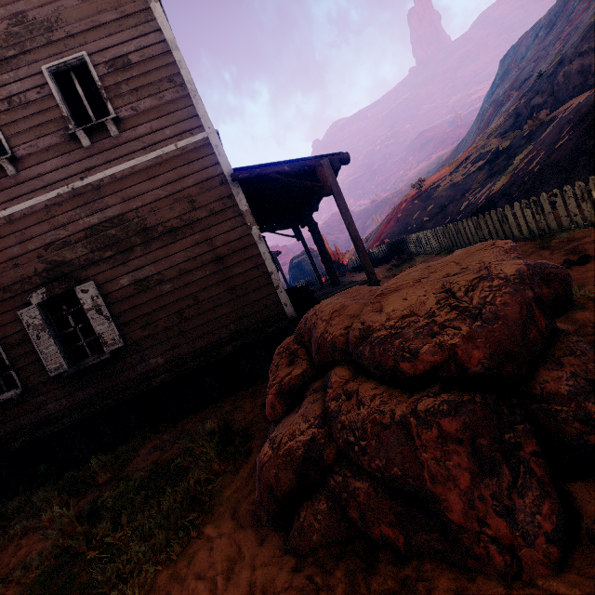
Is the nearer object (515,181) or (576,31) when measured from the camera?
(515,181)

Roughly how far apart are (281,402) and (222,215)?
429 cm

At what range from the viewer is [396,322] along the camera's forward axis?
203cm

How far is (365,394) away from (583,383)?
3.91ft

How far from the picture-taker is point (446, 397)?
1.71 meters

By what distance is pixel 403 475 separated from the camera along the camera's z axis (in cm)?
166

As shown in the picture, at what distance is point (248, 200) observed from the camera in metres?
7.88

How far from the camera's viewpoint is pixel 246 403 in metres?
5.18

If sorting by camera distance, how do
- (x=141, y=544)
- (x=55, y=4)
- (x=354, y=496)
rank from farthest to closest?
(x=55, y=4) → (x=141, y=544) → (x=354, y=496)

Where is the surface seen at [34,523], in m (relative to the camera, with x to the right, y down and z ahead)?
(-3.62, 3.12, 4.11)

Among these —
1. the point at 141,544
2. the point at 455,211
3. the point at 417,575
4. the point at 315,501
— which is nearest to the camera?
the point at 417,575

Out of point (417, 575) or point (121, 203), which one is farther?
point (121, 203)

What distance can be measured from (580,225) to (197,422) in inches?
342

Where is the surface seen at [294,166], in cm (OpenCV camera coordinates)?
(-6, -258, 589)

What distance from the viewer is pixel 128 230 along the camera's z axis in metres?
5.79

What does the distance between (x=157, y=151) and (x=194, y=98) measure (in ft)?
4.14

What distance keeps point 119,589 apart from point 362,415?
237 cm

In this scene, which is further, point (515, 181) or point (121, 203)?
point (515, 181)

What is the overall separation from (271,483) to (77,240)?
591 cm

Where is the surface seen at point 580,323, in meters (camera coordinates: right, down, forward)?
(3.07, 0.29, 3.23)

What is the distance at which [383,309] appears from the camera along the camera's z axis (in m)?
2.25

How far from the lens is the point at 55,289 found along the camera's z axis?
18.6 ft

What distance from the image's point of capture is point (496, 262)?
6.72 feet
